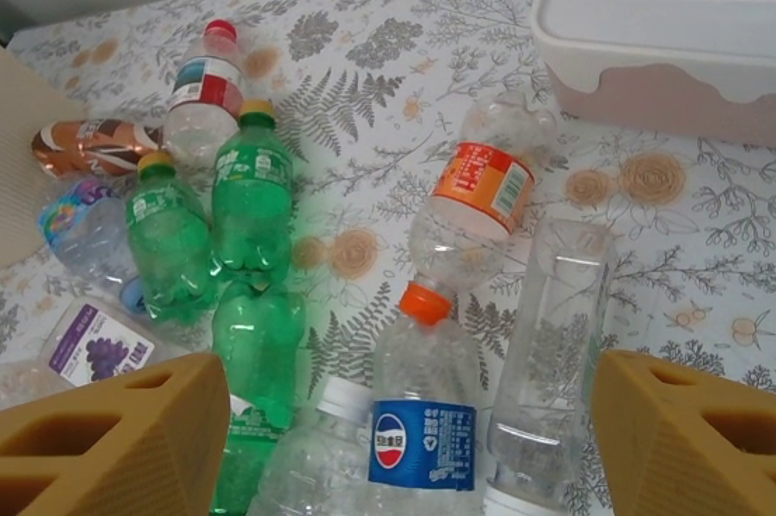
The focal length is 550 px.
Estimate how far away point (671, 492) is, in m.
0.068
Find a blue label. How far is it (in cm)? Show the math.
Location: (423, 439)
Edge pixels: (372, 442), (473, 446)
Size in pixels = sqrt((473 - 372)^2 + (446 - 442)^2) = 101 px
True size: about 5.4 cm
Distance = focal length * true size / size in pixels = 550 * 5.4 / 101 = 29.4 cm
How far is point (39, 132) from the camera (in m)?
0.543
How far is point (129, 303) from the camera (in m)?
0.436
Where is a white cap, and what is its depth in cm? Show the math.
Location: (347, 400)
Edge pixels: (341, 416), (352, 383)
Size in pixels = sqrt((352 - 341)^2 + (416 - 383)^2) = 35 px
True size: about 1.9 cm
Distance = focal length * true size / size in pixels = 550 * 1.9 / 35 = 29.9 cm
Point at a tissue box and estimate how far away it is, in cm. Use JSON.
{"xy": [691, 17], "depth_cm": 30.7}
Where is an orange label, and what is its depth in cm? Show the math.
Location: (482, 178)
Edge pixels: (450, 164), (525, 202)
Size in pixels = sqrt((525 - 450)^2 + (202 - 164)^2) = 84 px
True size: about 5.3 cm
Distance = focal length * true size / size in pixels = 550 * 5.3 / 84 = 34.7 cm
